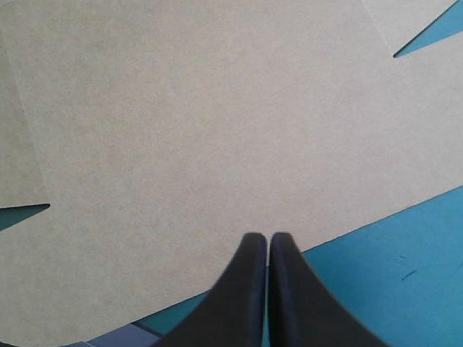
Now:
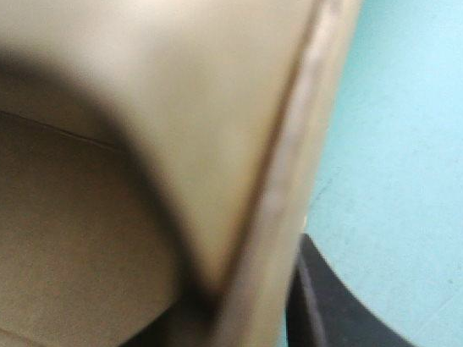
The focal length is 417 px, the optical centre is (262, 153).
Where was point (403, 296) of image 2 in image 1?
out of view
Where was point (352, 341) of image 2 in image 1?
on the gripper
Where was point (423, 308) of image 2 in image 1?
out of view
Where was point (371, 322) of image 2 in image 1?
on the gripper
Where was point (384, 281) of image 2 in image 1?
out of view
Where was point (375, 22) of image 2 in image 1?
out of view
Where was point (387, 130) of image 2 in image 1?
out of view
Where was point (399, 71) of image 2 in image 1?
out of view
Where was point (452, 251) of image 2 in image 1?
out of view
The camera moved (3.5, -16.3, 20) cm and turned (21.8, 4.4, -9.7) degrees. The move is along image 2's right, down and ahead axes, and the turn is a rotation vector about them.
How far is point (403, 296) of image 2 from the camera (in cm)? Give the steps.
Match in image 1: out of view, so can't triangulate
Depth by eye ≈ 21.2 cm
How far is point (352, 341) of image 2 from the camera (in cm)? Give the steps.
Match in image 1: it moves with the camera, so can't triangulate
Depth by eye ≈ 6.9 cm
